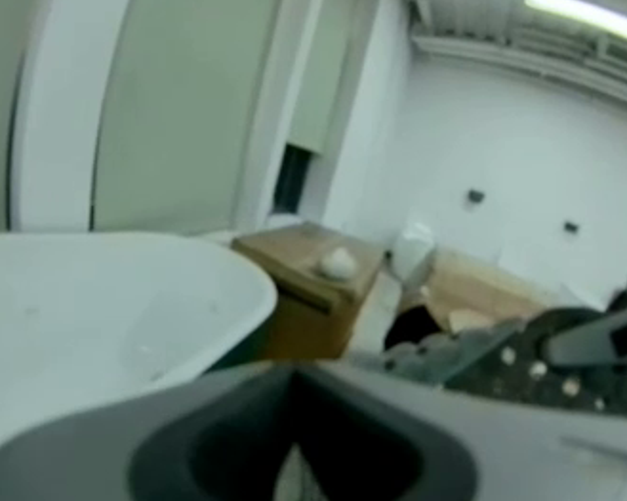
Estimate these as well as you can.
### Tell me how far into the scene the point at (208, 227) sits, measured from the camera. Measure in cm. Number only.
126

### depth of the point at (122, 368)
Measure in cm. Number only.
69

### How far into the scene is the point at (532, 86), counting from the camera (cm)? Number only.
246

### Say the depth of the point at (521, 69). Measure in cm. Number only.
247

### How far is the point at (183, 311) from where the picture was taken (cm)? Number only.
85

### How far is it from the point at (208, 227) over to the point at (122, 368) (cm)? Number only.
73

### Estimate the distance from the camera to the point at (138, 60). Measure in cm. Number only.
67

